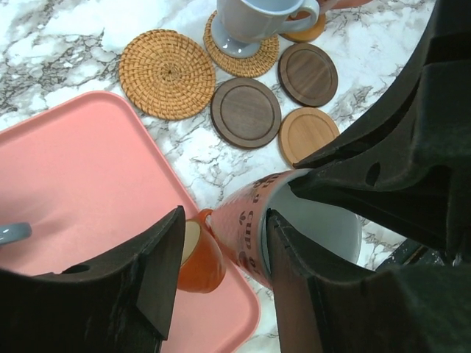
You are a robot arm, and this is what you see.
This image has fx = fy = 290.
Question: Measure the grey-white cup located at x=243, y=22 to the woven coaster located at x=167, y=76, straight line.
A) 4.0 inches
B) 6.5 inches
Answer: A)

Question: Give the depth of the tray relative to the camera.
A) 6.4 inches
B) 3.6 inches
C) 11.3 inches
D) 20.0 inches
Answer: C)

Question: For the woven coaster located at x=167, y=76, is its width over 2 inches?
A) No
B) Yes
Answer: B)

